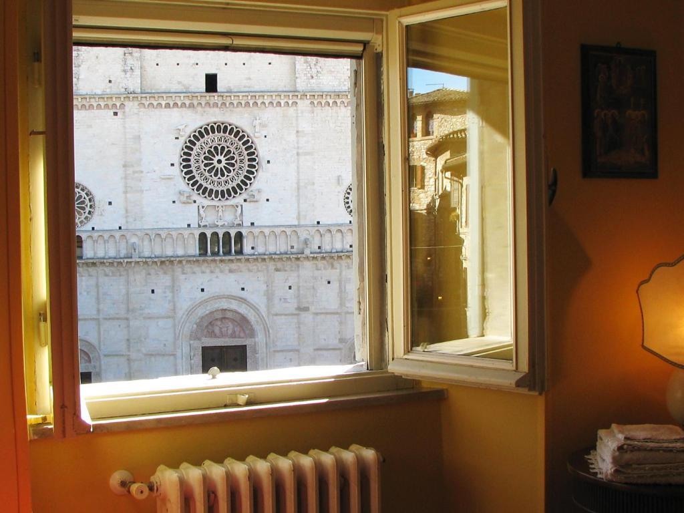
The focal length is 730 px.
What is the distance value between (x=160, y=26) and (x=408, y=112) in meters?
0.67

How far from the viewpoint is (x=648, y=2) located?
1.89m

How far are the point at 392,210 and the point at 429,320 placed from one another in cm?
31

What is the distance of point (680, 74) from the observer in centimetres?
192

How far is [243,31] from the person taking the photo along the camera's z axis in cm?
190

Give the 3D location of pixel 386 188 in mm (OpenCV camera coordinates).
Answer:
(122, -189, 2004)

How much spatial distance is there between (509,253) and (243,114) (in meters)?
14.8

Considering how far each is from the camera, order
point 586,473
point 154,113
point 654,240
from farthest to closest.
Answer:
point 154,113
point 654,240
point 586,473

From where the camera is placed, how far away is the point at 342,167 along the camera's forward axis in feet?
55.1

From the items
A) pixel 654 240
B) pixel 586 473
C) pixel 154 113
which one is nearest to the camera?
pixel 586 473

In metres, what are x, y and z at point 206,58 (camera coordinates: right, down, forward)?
(-2.91, -4.24, 15.59)

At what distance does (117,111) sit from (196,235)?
318cm

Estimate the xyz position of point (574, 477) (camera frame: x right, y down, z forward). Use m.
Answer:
(0.54, 0.51, 1.68)

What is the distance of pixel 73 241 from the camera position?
57.7 inches

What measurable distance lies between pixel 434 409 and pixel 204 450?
2.10ft

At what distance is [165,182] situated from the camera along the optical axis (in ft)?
52.4

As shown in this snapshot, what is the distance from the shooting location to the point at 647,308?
1819mm

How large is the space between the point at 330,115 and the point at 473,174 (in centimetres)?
1479

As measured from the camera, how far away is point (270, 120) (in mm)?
16156

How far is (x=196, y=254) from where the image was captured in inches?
627

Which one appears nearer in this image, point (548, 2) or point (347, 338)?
point (548, 2)

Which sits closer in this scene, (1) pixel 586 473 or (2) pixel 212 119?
(1) pixel 586 473

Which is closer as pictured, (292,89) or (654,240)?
(654,240)
